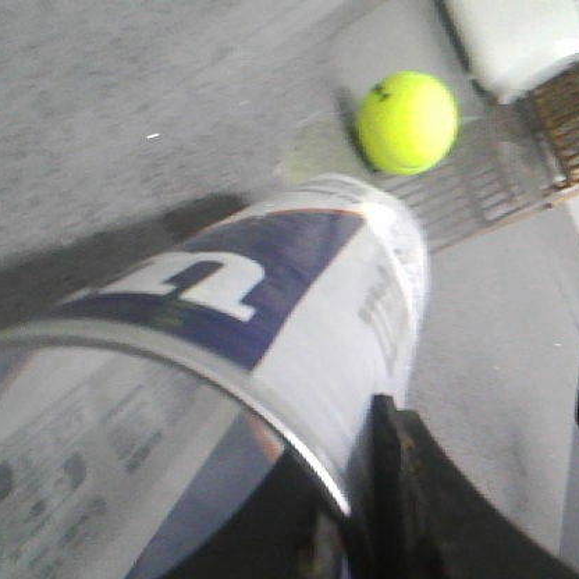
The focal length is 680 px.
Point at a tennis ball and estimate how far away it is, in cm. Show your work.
Position in the image: (409, 119)
Opposite edges: (370, 160), (444, 86)
Apparent size = √((444 − 370)² + (160 − 86)²) = 105 px
Actual size ≈ 6.7 cm
Distance = focal length × actual size ÷ apparent size = 680 × 6.7 ÷ 105 = 43.4 cm
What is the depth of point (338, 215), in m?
0.18
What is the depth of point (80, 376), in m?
0.15
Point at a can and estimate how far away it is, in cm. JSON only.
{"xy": [88, 439], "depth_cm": 15.1}
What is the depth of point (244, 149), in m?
0.31
